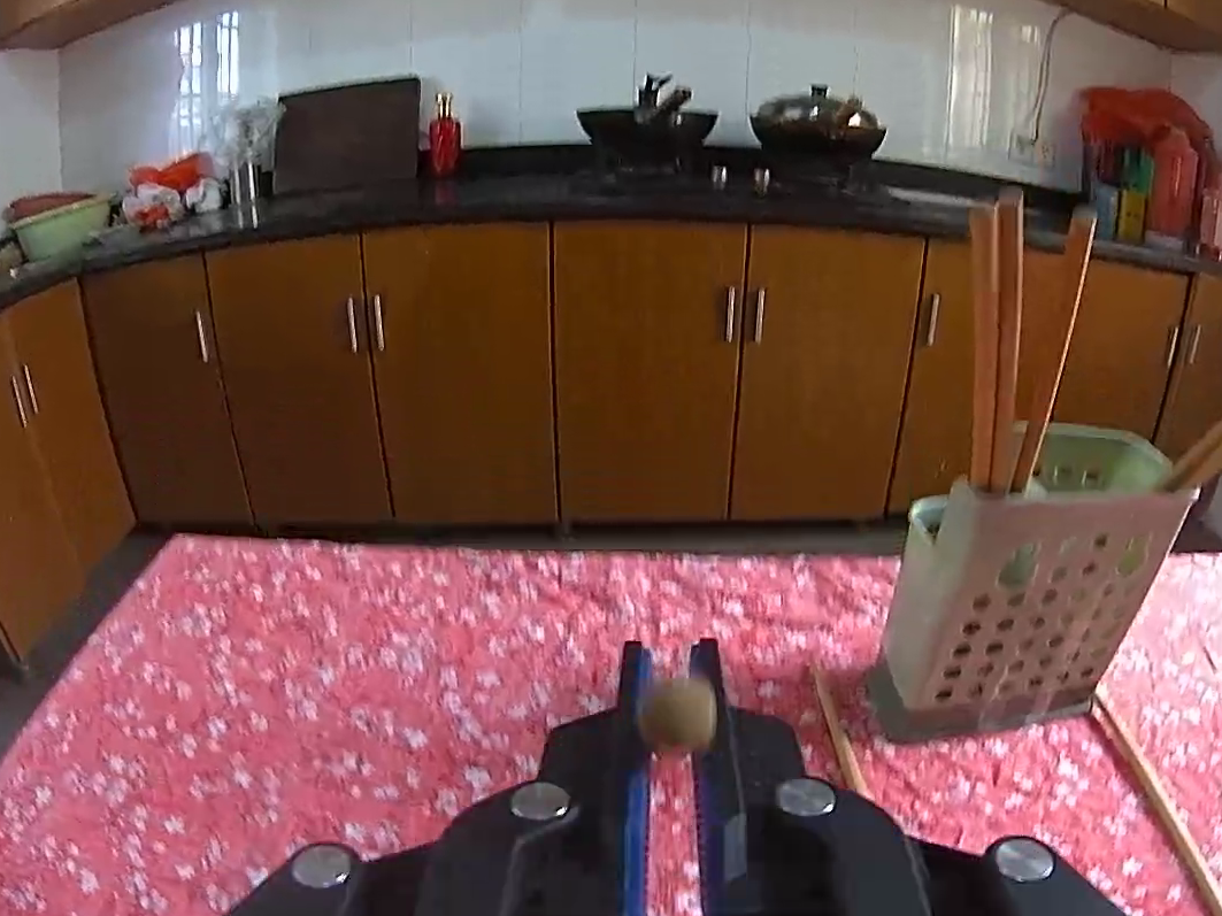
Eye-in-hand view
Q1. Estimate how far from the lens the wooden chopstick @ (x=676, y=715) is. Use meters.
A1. It's roughly 0.090 m from the lens.

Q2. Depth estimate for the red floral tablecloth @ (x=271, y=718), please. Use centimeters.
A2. Depth: 30.6 cm.

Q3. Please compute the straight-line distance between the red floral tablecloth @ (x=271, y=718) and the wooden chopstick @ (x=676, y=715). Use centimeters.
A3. Somewhere around 30.9 cm.

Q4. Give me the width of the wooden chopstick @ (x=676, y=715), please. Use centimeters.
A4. roughly 1.0 cm

